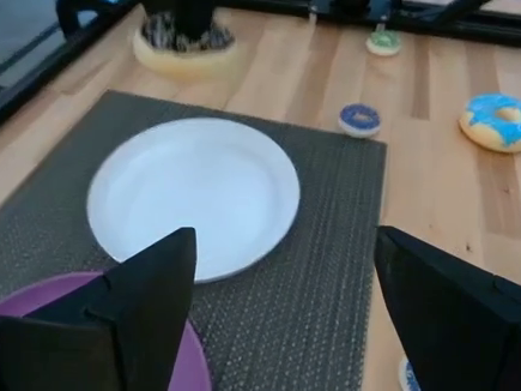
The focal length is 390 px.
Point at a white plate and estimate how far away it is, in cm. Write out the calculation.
Position in the image: (200, 174)
Edge pixels: (98, 171), (293, 221)
Apparent span = √((293 - 98)² + (221 - 171)²) = 201 px
Actual span ≈ 19.5 cm
Distance from the camera = focal length · actual span / apparent span = 390 · 19.5 / 201 = 37.8 cm
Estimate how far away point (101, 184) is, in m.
0.37
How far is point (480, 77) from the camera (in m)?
0.54
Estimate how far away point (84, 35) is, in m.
0.58
